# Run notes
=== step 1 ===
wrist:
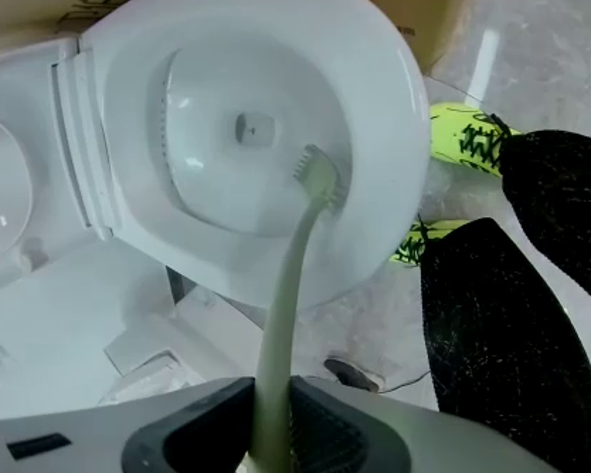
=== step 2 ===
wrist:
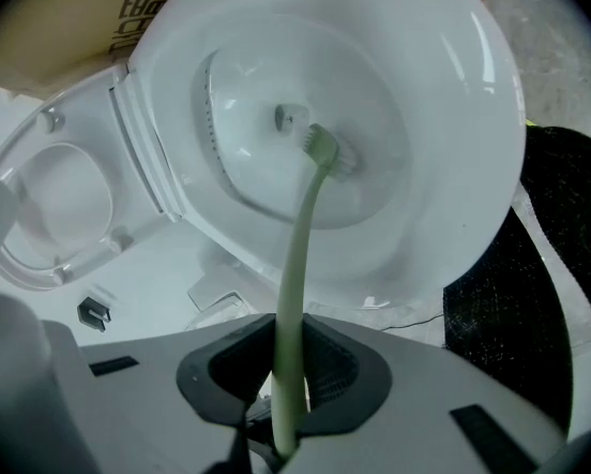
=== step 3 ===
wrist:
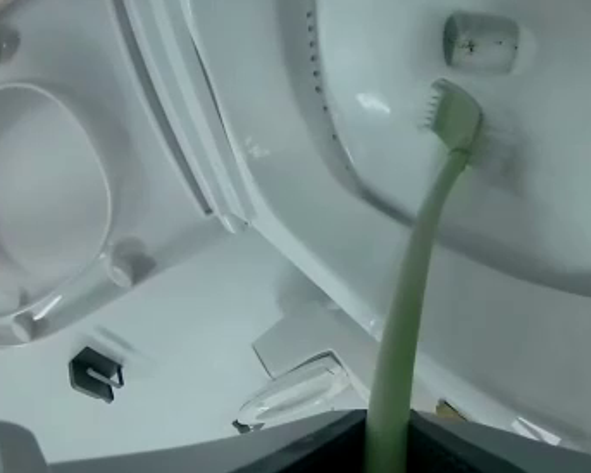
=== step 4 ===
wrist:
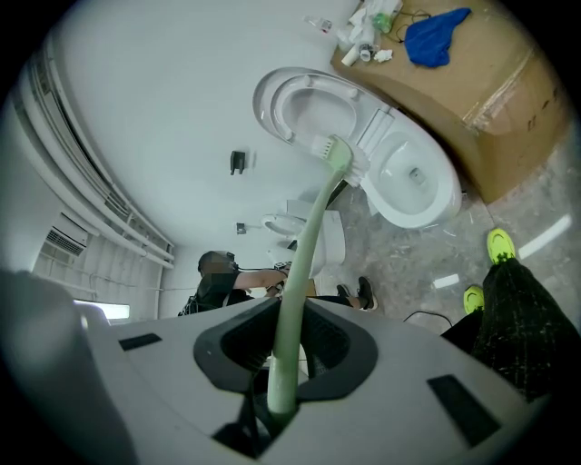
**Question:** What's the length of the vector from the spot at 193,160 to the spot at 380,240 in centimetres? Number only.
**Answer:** 176.0

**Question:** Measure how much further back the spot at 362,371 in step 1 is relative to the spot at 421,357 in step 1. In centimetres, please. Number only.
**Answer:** 15.3

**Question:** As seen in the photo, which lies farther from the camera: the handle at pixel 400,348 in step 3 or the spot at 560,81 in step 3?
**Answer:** spot at 560,81 in step 3

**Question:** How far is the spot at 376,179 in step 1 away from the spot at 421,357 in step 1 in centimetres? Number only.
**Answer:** 85.8

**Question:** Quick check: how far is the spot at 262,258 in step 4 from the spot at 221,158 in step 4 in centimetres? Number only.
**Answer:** 213.1

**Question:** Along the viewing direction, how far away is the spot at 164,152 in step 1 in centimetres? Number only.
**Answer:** 38.8

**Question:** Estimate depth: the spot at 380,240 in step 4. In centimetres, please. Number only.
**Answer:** 99.4

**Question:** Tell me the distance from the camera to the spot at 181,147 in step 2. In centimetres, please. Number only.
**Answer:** 26.1

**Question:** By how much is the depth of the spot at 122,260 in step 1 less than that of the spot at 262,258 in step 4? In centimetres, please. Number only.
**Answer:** 198.7

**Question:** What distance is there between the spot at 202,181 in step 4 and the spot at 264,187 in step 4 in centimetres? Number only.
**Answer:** 66.3

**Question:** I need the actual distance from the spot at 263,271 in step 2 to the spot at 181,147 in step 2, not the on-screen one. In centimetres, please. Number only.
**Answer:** 29.7

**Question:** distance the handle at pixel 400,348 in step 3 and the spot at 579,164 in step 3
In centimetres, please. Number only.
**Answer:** 21.8

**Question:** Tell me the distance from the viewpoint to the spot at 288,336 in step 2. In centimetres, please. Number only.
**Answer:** 9.5

